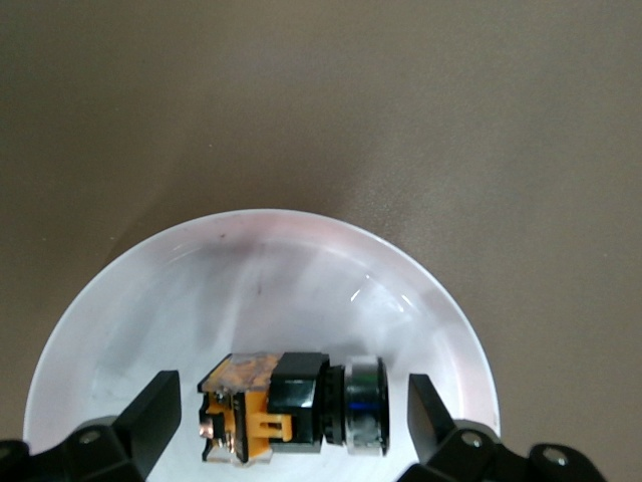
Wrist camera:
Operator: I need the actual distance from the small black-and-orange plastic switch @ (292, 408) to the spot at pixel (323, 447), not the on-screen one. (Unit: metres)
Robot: 0.051
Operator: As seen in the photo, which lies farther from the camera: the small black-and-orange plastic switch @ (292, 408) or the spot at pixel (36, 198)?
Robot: spot at pixel (36, 198)
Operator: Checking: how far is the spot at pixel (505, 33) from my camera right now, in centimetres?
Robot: 16.5
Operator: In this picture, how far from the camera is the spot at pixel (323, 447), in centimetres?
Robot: 16.8
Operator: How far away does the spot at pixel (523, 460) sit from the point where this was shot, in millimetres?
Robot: 103
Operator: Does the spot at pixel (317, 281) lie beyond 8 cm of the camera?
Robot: yes
